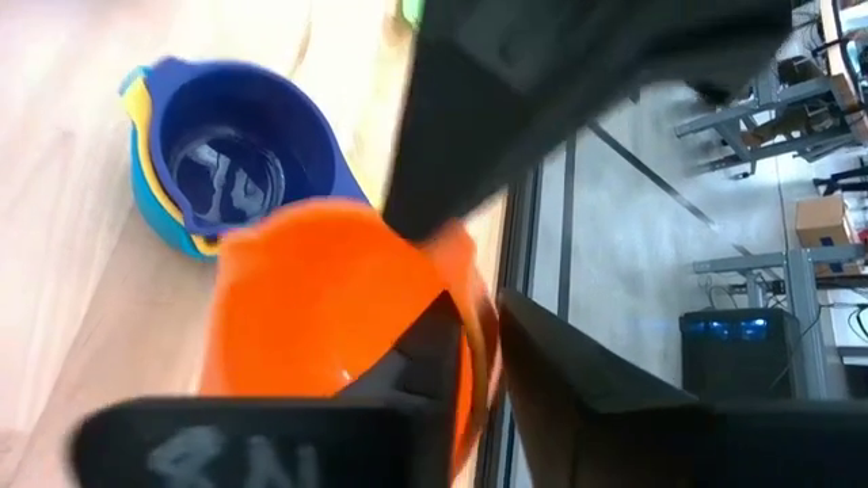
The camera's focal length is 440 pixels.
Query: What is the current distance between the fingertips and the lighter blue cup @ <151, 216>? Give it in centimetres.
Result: 14.6
